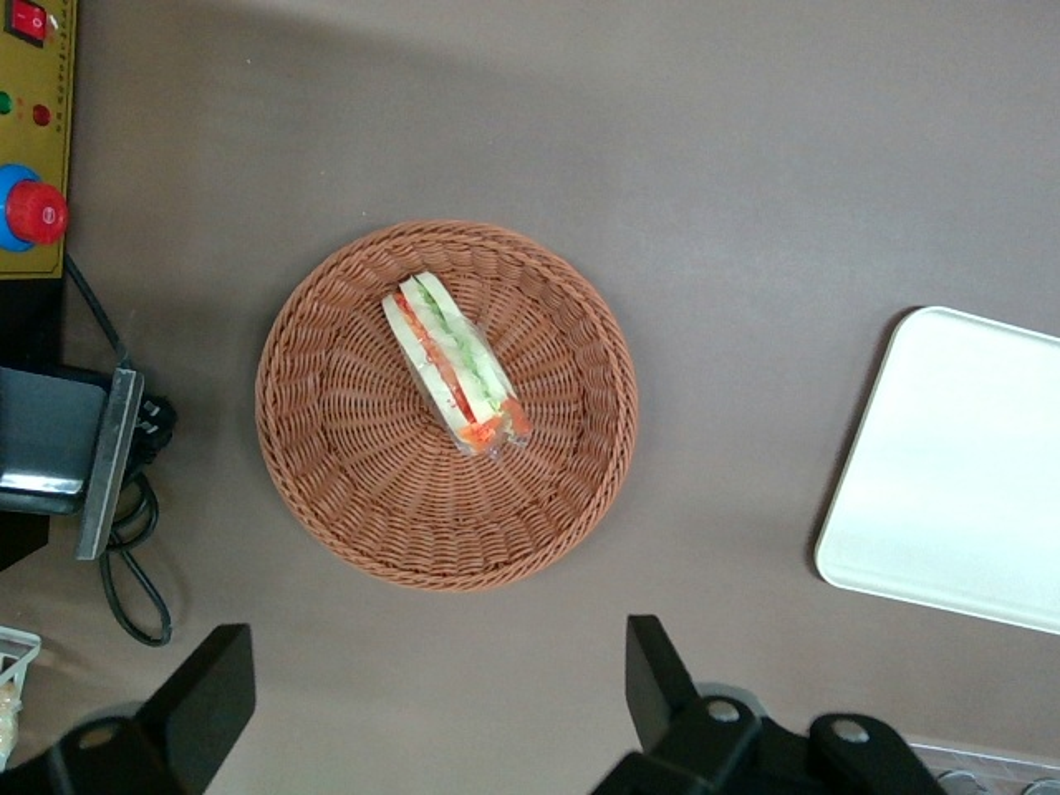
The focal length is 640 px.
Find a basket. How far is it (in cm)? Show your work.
Pixel: (370, 472)
Opposite edges: (257, 405), (636, 405)
Span in the image = 636 - 257 = 379 px
Physical span ~ 29.1 cm
Depth = focal length * physical span / span in the image = 640 * 29.1 / 379 = 49.1 cm
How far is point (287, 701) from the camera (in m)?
0.60
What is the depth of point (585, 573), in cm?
58.6
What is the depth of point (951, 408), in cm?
56.9
